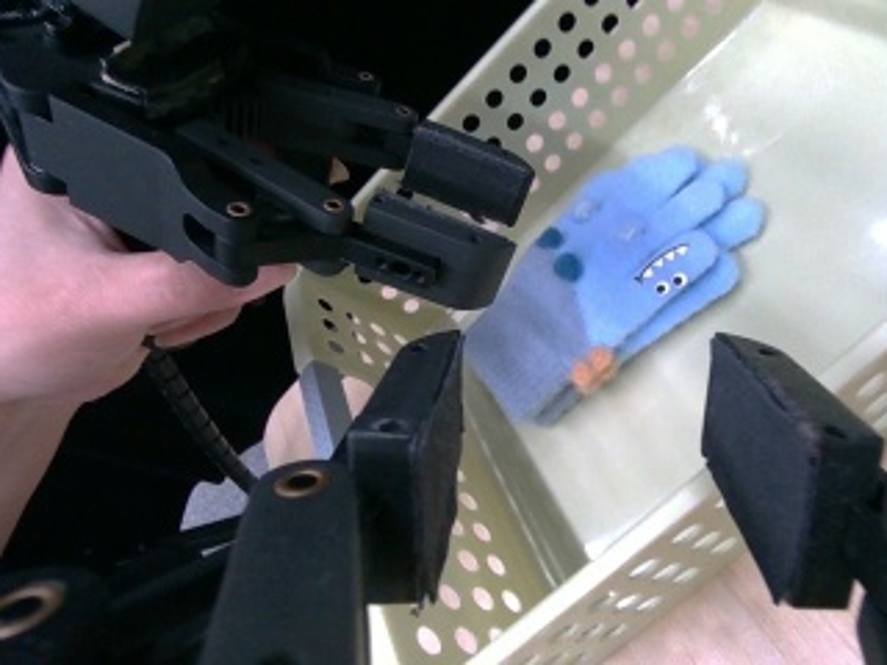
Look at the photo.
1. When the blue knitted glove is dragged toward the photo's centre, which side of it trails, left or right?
Right
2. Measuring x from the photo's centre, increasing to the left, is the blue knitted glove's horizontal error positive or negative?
Negative
